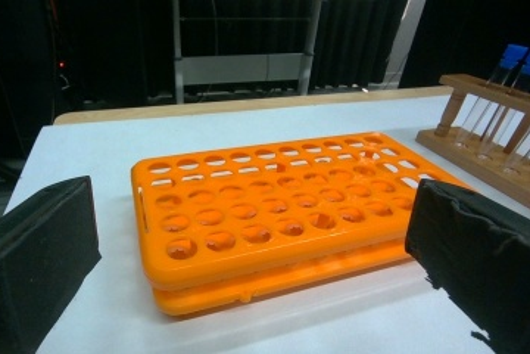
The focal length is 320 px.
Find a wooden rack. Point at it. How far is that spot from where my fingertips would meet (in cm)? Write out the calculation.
Where the fingertips would meet: at (248, 198), depth ≈ 11.4 cm
Wooden rack: at (514, 183), depth ≈ 31.0 cm
Ahead = object depth - fingertip depth = 31.0 - 11.4 = 19.6 cm
Right of the fingertips ≈ 27.7 cm
Down from the fingertips ≈ -0.2 cm
Distance = √(ahead² + right² + down²) = √(19.6² + 27.7² + (-0.2)²) = 33.9 cm
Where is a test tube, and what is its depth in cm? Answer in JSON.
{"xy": [514, 53], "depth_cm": 31.2}
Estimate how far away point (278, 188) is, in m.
0.233
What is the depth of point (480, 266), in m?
0.066
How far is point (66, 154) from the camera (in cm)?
36.2
